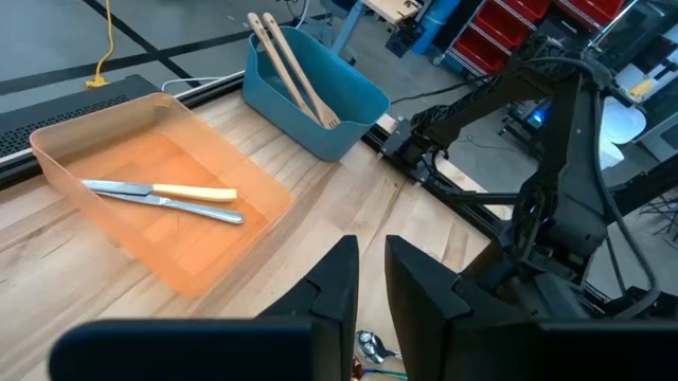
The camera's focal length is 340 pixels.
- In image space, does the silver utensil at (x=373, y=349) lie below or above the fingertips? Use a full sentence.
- The silver utensil at (x=373, y=349) appears below the fingertips in the shot.
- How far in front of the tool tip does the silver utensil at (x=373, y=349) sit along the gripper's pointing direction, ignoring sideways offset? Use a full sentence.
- The approach-axis offset between the TCP and the silver utensil at (x=373, y=349) is 10in.
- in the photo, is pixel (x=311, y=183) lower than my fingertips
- No.
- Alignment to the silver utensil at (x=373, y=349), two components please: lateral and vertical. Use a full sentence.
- Centering the claw on the silver utensil at (x=373, y=349) means moving it 1in to the right and 12in down.
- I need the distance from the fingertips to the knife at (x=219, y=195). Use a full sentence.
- Measured at the fingertips, my distance to the knife at (x=219, y=195) is 17in.
